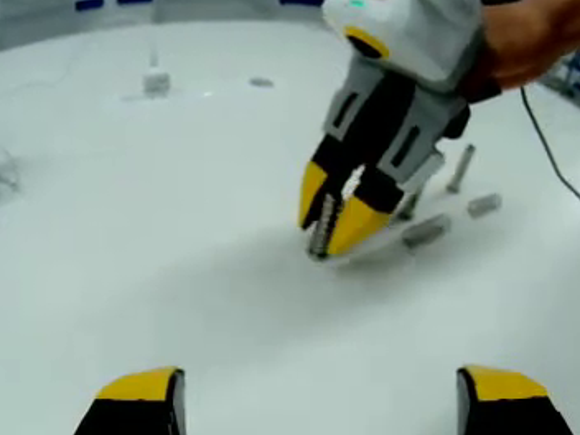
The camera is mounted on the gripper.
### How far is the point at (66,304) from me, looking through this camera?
roughly 193 mm

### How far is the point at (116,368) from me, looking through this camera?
roughly 170 mm

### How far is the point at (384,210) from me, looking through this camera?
roughly 207 mm

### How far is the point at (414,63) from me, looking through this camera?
roughly 153 mm

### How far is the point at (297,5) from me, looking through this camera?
roughly 2128 mm

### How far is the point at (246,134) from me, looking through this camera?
roughly 389 mm

